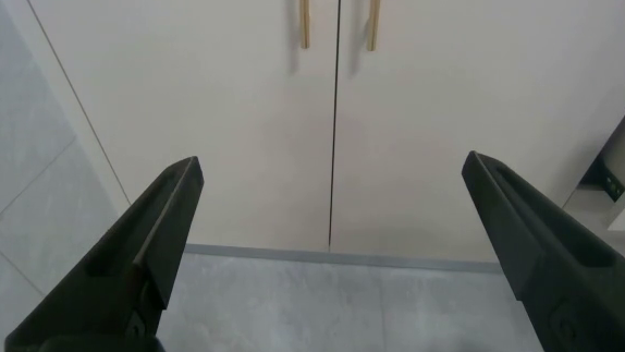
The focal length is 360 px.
<question>distance from camera to pixel (507, 2) (inches)?</question>
<answer>14.7</answer>
<question>How far into the scene is pixel (604, 148), counting from the camera (inches)?</question>
<answer>20.0</answer>
<question>Could you tell me how far apart pixel (281, 344) and the closed cabinet doors located at (327, 112) really are (inches)?</question>
<answer>18.1</answer>
<question>The closed cabinet doors located at (327, 112) is less than 14 in from camera, true? (yes/no)</question>
<answer>no</answer>
<question>depth from camera for pixel (542, 5)
Report lengths in inches.</question>
<answer>14.7</answer>
<question>Say the depth of pixel (559, 14). Report lengths in inches.</question>
<answer>14.9</answer>
